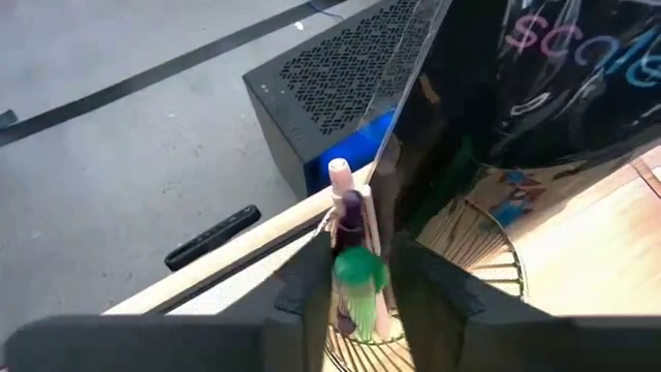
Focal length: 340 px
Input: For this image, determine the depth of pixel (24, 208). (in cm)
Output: 117.6
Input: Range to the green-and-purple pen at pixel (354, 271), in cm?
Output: 9.6
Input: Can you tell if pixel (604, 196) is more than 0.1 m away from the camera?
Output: Yes.
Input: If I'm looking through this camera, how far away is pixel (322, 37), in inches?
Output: 28.9
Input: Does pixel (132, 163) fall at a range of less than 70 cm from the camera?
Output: No.
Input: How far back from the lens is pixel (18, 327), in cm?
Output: 106.6
